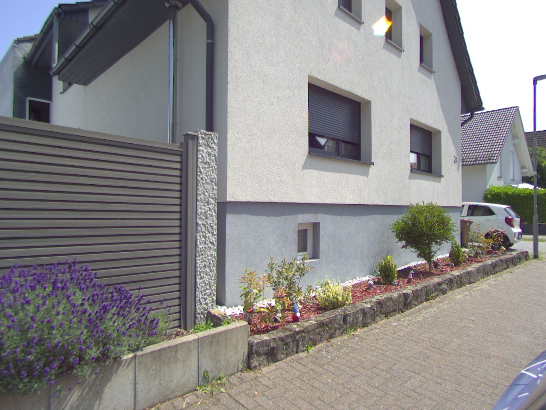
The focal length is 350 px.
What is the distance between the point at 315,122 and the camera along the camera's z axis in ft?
20.0

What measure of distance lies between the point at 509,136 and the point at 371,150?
81.9 ft

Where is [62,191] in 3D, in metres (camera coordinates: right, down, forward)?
(-1.64, -0.10, 2.61)

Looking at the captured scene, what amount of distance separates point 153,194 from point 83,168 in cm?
62

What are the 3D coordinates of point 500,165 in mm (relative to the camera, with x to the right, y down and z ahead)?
(15651, -2659, 24916)

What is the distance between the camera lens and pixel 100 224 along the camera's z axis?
2799 mm

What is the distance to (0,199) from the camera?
2.32 meters

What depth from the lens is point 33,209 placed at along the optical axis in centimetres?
245

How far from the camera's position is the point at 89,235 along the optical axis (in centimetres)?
276

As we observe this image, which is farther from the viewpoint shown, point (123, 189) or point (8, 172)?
point (123, 189)

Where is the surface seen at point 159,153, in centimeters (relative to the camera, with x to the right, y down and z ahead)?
(-105, -46, 316)

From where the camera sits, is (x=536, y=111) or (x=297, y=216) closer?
(x=297, y=216)

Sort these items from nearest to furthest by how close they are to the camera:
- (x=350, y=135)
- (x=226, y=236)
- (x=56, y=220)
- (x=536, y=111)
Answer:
(x=56, y=220), (x=226, y=236), (x=350, y=135), (x=536, y=111)

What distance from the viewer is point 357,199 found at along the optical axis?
6.62 metres

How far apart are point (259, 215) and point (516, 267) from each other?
6770 mm

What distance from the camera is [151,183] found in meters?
3.10

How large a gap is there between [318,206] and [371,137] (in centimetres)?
220

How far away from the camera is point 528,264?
28.4ft

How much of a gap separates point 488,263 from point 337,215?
3432mm

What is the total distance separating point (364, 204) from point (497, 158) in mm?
19654

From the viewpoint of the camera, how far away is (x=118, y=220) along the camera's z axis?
113 inches

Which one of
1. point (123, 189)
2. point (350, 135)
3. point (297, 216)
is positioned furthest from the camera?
point (350, 135)
